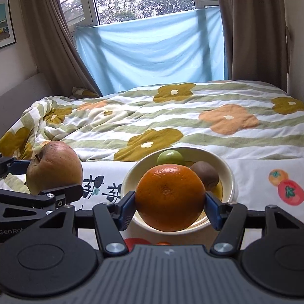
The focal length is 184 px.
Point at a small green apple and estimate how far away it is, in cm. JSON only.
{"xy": [170, 157], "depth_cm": 34.3}
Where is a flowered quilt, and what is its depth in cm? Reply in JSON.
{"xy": [166, 118], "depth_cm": 94.5}
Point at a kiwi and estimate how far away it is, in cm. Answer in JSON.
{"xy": [206, 173], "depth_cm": 31.4}
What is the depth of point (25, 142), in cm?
83.3
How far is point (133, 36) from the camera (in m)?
1.336
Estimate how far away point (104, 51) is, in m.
1.420
